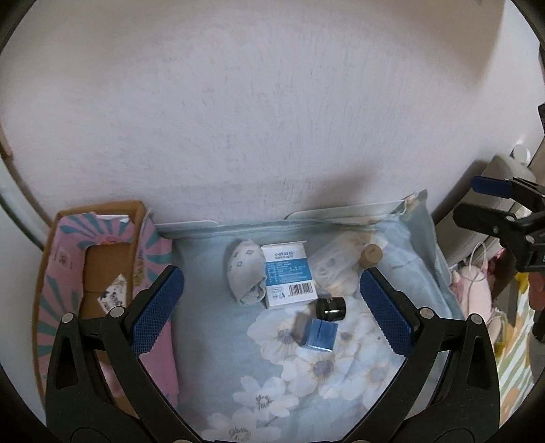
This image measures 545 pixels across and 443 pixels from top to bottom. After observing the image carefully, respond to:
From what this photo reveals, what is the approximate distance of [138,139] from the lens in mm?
174

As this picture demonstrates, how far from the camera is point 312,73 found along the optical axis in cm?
15.4

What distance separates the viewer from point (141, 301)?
0.071 metres

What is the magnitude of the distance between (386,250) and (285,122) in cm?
31.3

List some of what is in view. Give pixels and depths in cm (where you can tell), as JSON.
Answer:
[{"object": "pale wall", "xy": [273, 119], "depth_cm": 18.8}, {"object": "cardboard box", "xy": [47, 258]}, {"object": "clear packet", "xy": [332, 267]}, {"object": "black cap-like cylinder", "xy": [329, 308], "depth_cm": 27.2}, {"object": "small blue box", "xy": [318, 335], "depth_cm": 24.9}, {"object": "cork", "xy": [371, 255], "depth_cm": 33.5}]

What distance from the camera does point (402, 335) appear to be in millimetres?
60

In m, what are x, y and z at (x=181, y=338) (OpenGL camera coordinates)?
(-0.130, -0.171, -0.245)

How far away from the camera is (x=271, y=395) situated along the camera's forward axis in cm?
20.7

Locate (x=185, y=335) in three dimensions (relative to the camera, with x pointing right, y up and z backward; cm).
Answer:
(-12.4, -16.7, -24.9)

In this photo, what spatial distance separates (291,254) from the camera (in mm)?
329

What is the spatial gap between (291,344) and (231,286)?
0.402 feet

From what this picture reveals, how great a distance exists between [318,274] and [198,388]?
0.258m

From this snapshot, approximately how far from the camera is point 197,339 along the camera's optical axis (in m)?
0.248

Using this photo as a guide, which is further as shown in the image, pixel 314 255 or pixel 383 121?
pixel 314 255

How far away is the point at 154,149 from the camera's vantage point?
18.8 centimetres

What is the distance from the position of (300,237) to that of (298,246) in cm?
2.2

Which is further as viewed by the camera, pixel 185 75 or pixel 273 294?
pixel 273 294

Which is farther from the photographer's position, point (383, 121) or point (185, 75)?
point (383, 121)
